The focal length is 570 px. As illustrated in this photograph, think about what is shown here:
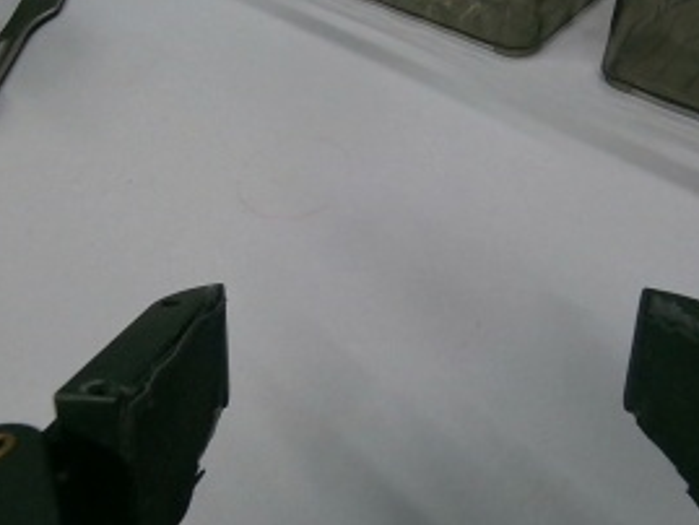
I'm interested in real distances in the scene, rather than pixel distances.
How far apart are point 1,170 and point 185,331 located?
182 millimetres

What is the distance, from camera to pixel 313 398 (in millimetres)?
142

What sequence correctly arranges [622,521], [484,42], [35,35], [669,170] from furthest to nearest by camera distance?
[35,35], [484,42], [669,170], [622,521]

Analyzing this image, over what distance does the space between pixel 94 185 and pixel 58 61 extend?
0.09 m

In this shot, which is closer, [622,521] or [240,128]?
[622,521]

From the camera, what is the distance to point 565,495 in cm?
11.9

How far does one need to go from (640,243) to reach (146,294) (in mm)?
144

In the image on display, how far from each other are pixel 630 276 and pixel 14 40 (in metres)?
0.28

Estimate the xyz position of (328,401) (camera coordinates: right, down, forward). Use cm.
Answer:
(-0.5, 3.5, 14.1)

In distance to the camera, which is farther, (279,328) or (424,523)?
(279,328)

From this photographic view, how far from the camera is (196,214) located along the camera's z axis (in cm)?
18.8

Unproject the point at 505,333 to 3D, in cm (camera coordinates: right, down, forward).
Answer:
(4.0, 1.9, 14.4)

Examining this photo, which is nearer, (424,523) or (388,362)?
(424,523)

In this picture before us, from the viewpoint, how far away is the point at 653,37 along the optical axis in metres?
0.17

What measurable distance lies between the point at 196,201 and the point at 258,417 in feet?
0.27

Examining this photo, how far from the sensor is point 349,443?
0.13 meters

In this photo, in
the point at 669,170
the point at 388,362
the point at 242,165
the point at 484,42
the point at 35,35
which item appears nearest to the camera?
the point at 388,362

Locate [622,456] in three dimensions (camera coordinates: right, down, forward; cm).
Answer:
(6.1, 4.3, 12.2)

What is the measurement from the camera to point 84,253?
18.5cm

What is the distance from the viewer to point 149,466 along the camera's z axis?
0.220ft

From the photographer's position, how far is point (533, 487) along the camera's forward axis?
0.397ft

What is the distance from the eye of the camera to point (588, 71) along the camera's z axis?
0.661ft

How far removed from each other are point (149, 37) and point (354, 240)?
0.16m
